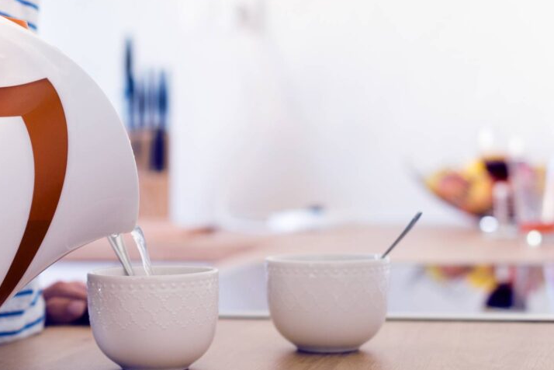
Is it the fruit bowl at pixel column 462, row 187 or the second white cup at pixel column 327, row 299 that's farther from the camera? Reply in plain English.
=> Of the fruit bowl at pixel column 462, row 187 and the second white cup at pixel column 327, row 299, the more distant from the viewpoint is the fruit bowl.
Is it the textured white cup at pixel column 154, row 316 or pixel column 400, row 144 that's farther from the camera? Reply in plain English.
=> Of the textured white cup at pixel column 154, row 316 and pixel column 400, row 144, the more distant from the viewpoint is pixel column 400, row 144.
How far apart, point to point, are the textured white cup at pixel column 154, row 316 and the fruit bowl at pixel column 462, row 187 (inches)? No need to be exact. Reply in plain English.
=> The textured white cup at pixel column 154, row 316 and the fruit bowl at pixel column 462, row 187 sit about 66 in from each other.
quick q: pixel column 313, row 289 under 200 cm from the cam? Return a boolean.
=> True
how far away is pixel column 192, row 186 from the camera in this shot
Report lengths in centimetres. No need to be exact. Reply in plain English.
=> The z-distance from the camera to pixel column 192, row 186 is 317 cm.
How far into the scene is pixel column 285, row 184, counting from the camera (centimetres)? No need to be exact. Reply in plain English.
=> Pixel column 285, row 184 appears at a camera distance of 304 cm.
